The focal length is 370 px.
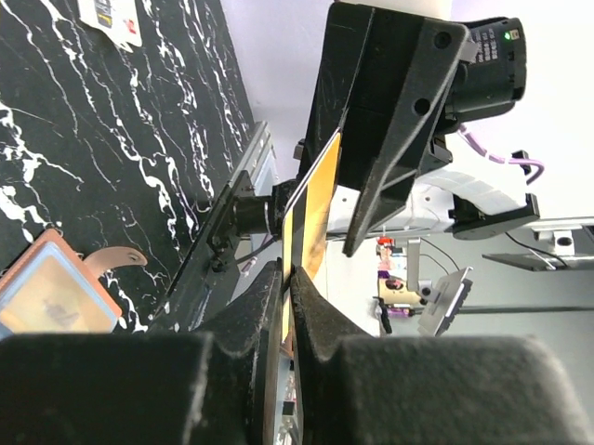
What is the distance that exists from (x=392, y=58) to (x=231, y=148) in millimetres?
467

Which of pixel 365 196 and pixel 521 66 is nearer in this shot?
pixel 365 196

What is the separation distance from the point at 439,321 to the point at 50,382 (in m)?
0.899

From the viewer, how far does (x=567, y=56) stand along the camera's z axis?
61.4cm

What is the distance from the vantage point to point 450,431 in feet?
0.095

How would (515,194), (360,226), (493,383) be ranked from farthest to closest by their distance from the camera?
(515,194)
(360,226)
(493,383)

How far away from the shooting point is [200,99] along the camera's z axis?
20.37 inches

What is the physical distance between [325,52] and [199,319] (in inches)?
14.84

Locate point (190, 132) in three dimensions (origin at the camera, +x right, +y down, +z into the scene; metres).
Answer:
(-0.142, -0.120, 0.483)

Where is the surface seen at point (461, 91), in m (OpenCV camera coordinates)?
(0.117, -0.093, 0.259)

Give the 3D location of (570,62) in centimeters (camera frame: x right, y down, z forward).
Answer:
(46.3, -27.1, 62.0)

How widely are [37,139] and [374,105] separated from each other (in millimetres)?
239

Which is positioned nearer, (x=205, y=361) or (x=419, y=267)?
(x=205, y=361)

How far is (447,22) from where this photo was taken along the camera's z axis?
0.569ft

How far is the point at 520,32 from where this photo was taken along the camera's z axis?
240 millimetres

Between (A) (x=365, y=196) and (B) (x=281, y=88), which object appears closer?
(A) (x=365, y=196)

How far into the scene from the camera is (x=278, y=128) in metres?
0.808

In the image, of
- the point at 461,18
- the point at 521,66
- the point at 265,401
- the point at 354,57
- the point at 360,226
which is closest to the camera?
the point at 265,401

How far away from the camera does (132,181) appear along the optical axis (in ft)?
1.180

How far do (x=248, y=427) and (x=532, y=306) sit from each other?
129.12 inches

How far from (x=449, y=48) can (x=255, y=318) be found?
160mm

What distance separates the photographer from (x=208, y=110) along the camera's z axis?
1.769 feet

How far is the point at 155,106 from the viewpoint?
408 mm
